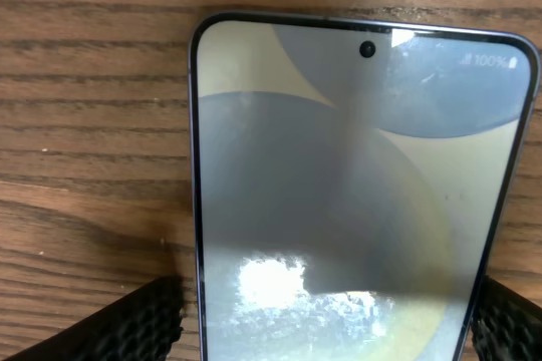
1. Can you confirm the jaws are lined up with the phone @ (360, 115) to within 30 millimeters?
No.
